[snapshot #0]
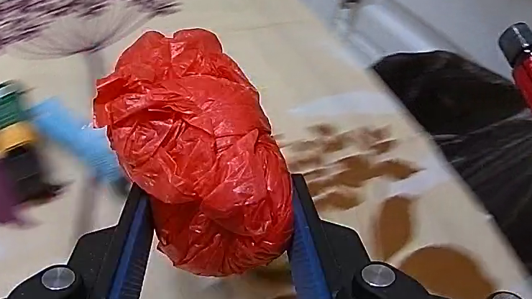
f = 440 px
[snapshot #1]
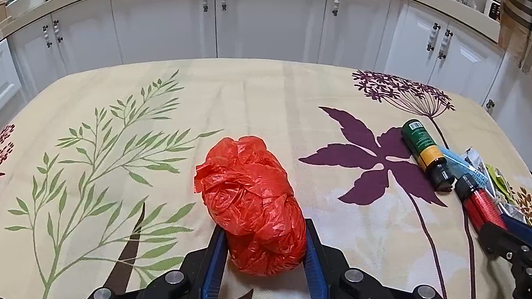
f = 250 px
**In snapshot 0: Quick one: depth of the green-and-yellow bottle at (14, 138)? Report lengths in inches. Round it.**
8 in

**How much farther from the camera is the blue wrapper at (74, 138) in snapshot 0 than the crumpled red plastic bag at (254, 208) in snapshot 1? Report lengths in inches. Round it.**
4 in

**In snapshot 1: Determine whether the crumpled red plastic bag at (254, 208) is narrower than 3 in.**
yes

